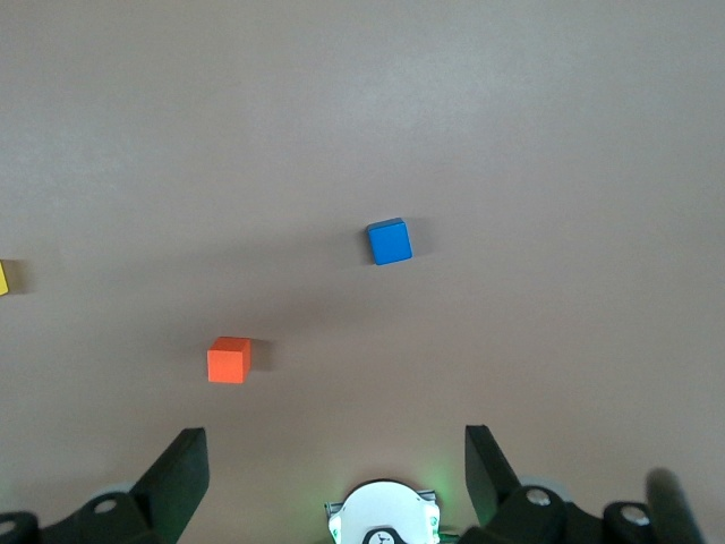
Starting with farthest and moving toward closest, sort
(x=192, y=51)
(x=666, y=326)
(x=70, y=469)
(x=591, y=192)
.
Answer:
1. (x=70, y=469)
2. (x=666, y=326)
3. (x=591, y=192)
4. (x=192, y=51)

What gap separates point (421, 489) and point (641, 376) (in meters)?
0.398

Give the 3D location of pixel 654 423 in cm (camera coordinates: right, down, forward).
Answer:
(47.1, 24.4, 70.7)

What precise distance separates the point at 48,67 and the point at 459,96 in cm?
53.5

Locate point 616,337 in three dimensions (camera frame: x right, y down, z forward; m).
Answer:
(0.386, 0.097, 0.667)

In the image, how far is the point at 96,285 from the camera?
636 millimetres

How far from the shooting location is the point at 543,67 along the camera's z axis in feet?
1.863

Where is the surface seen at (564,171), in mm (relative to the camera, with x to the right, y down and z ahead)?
(275, -141, 603)

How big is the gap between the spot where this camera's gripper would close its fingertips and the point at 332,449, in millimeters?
596

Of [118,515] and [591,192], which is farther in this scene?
[591,192]

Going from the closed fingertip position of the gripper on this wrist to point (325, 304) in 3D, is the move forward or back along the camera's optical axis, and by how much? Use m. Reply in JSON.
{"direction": "forward", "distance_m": 0.485}

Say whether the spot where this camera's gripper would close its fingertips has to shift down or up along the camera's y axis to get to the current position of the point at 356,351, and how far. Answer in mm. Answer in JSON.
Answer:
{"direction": "down", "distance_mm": 59}

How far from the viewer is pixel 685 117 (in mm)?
585

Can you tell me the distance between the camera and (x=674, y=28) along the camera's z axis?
557 mm

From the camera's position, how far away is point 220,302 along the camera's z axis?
2.118ft

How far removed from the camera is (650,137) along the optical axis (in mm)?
592

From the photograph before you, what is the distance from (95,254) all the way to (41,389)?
246mm

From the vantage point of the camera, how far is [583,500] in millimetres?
745

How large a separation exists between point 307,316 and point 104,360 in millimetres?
322

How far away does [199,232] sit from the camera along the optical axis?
61.9 cm

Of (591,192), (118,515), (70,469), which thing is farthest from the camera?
(70,469)

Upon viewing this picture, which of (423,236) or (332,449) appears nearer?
(423,236)

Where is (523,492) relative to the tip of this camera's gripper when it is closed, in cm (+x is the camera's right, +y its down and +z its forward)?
(5.0, -0.6, -5.7)

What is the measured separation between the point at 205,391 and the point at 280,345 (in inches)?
5.67

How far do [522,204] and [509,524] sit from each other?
574 millimetres

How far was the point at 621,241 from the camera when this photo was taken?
62.9 centimetres

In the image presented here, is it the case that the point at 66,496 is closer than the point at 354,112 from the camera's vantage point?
No
